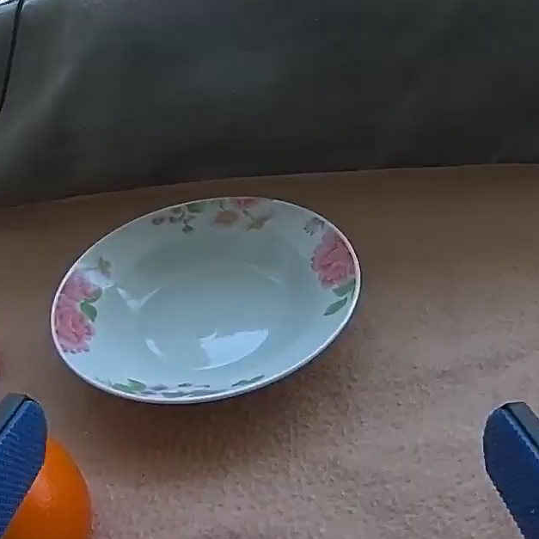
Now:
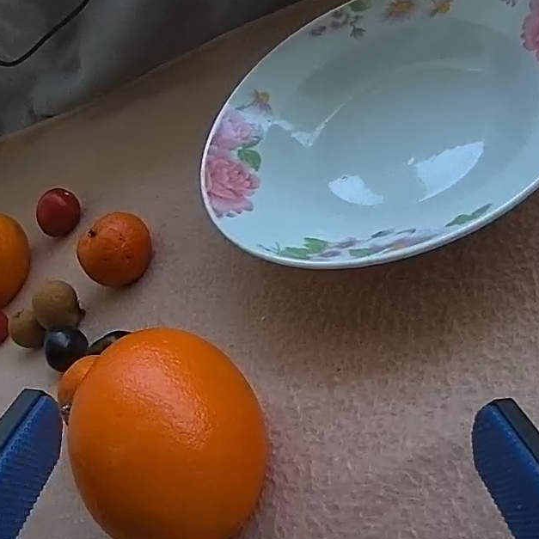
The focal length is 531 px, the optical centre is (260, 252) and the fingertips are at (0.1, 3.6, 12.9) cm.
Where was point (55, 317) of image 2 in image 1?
out of view
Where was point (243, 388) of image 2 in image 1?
[78, 476]
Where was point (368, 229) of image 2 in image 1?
[174, 380]
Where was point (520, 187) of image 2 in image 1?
[288, 366]
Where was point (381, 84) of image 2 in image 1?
[198, 274]
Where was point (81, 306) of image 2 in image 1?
out of view
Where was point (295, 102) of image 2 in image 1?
[129, 274]
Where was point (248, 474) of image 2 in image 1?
[79, 537]
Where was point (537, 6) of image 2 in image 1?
[328, 238]
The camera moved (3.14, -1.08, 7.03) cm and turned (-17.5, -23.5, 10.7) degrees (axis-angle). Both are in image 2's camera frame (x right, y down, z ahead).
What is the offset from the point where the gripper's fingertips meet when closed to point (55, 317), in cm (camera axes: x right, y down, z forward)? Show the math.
Match in image 1: out of view, so can't triangulate
Depth by eye ≈ 26.9 cm
Right of the camera ≈ -11.1 cm
Down from the camera ≈ 3.5 cm
Offset = (right, down, depth) - fingertips = (-11.1, 3.5, 26.9) - (0.1, 3.6, 12.9) = (-11.2, -0.1, 14.0) cm
If I closed now, would that point be between the fingertips? no
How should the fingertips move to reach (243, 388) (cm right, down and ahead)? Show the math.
Match in image 1: (78, 476)
Lens distortion: too large to triangulate
Depth by eye ≈ 15.5 cm
Right of the camera = (x - centre x) * depth / focal length = (243 - 260) * 15.5 / 531 = -0.5 cm
Down from the camera = (y - centre y) * depth / focal length = (388 - 252) * 15.5 / 531 = 4.0 cm
Offset = (right, down, depth) - fingertips = (-0.5, 4.0, 15.5) - (0.1, 3.6, 12.9) = (-0.6, 0.4, 2.6) cm
If I closed now, would that point be between the fingertips? no
